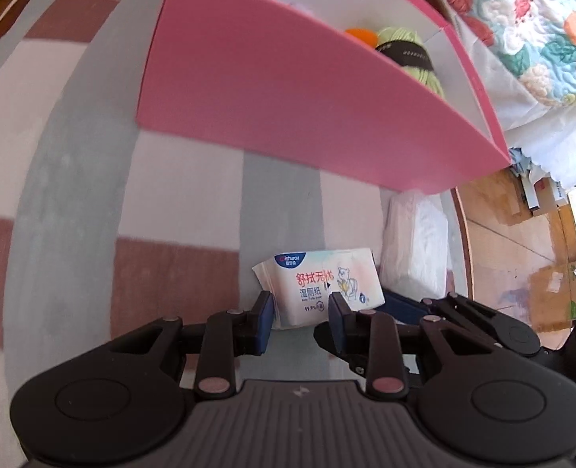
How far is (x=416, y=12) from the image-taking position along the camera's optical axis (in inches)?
9.58

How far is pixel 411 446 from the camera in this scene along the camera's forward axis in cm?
4.1

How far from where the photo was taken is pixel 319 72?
0.403 ft

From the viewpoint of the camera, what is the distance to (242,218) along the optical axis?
180mm

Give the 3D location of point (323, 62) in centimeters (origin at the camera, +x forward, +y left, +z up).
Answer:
(11.6, -1.5, 7.7)

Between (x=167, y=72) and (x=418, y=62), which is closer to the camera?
(x=167, y=72)

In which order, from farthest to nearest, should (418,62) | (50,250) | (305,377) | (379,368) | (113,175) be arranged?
(418,62)
(305,377)
(113,175)
(50,250)
(379,368)

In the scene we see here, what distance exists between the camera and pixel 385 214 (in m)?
0.26

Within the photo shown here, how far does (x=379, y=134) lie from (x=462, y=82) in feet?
0.59

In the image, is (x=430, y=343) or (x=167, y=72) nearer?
(x=430, y=343)

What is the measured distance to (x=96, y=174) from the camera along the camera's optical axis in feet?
0.45

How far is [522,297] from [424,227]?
0.45 metres

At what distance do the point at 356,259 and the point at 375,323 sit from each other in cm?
8.5

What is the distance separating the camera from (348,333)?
0.10 meters

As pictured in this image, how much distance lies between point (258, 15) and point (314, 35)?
2.5cm

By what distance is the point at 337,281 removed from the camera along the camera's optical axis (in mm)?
167

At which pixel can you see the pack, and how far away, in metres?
[319,286], 0.161 metres

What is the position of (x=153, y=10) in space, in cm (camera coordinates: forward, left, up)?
(18.1, 11.8, 19.2)
